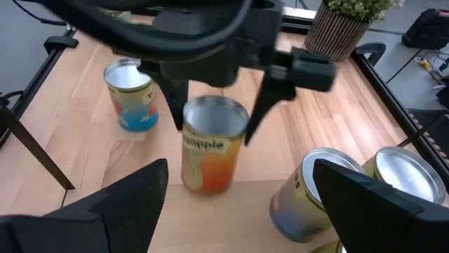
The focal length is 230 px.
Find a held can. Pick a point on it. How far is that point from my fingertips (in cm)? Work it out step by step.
Where the fingertips would meet: pixel (244, 166), depth ≈ 10.9 cm
Held can: pixel (213, 143), depth ≈ 22.0 cm
Forward = object depth - fingertip depth = 22.0 - 10.9 = 11.1 cm
Right of the fingertips ≈ -1.9 cm
Down from the fingertips ≈ -0.3 cm
Total distance = √(forward² + right² + down²) = √(11.1² + (-1.9)² + (-0.3)²) = 11.3 cm
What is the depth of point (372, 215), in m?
0.071
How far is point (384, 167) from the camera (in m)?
0.235
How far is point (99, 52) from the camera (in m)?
0.496
